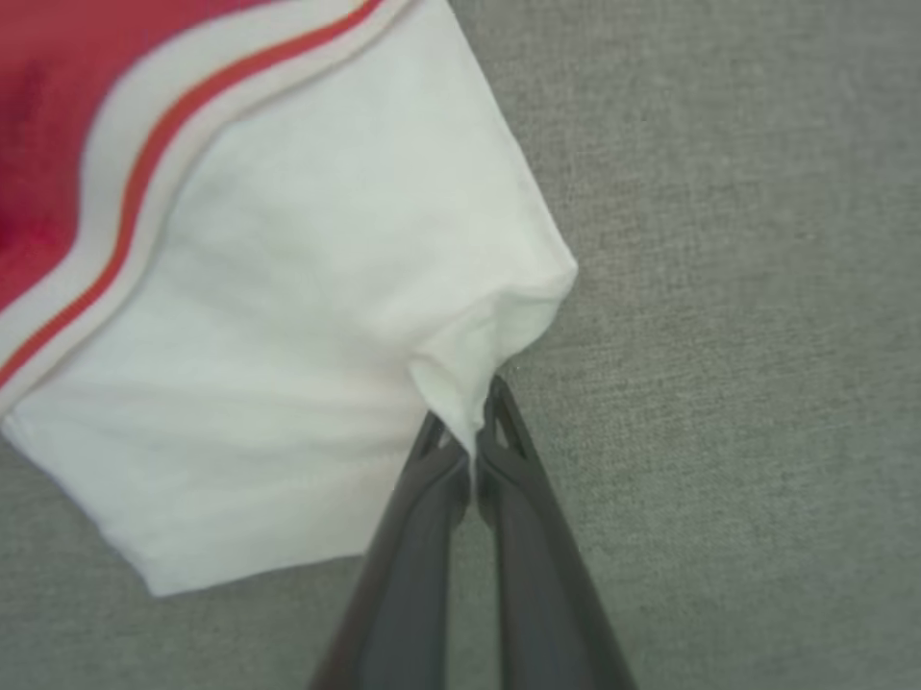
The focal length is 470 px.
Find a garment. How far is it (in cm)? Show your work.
Location: (316, 280)
Opposite edges: (21, 450), (510, 136)
Span in the image = √((510 − 21)² + (450 − 136)²) = 581 px
Physical span ≈ 13.3 cm
Distance = focal length × physical span ÷ span in the image = 470 × 13.3 ÷ 581 = 10.8 cm
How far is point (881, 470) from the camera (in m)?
0.118
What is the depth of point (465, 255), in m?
0.105
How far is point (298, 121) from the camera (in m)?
0.103
